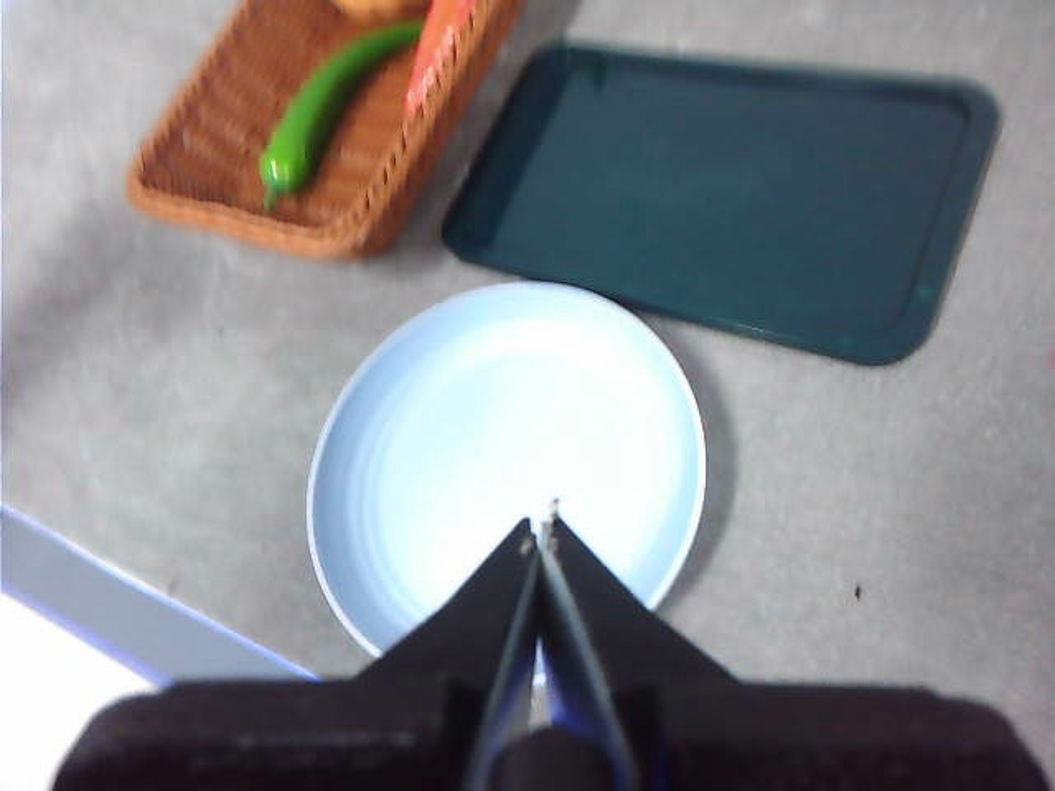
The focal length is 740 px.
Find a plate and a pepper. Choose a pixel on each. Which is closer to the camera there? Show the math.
Plate: pixel (521, 396), depth ≈ 39.2 cm
Pepper: pixel (290, 157), depth ≈ 46.6 cm
Depths: 39.2 < 46.6
Answer: plate
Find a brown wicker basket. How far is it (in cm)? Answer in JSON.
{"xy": [192, 177], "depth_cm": 48.7}
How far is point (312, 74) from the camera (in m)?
0.53
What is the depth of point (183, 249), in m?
0.52
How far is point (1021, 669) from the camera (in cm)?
28.0
